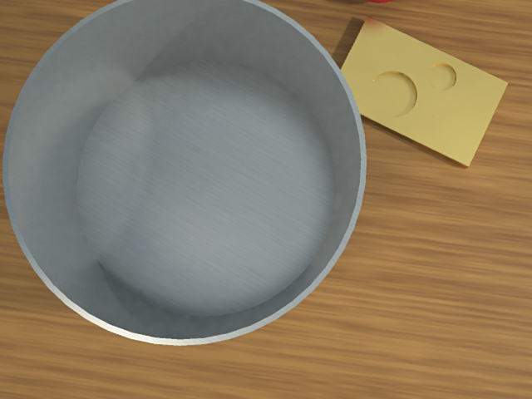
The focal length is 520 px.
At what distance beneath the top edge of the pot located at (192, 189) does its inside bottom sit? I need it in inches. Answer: 4 inches
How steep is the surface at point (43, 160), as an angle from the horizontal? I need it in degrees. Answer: 89 degrees
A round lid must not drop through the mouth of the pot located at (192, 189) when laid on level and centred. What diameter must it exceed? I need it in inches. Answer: 8 inches
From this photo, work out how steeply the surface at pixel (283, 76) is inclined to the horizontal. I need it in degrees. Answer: 88 degrees
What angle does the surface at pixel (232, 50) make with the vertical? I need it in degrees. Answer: 1 degree
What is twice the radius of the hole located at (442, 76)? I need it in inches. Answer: 1 inch
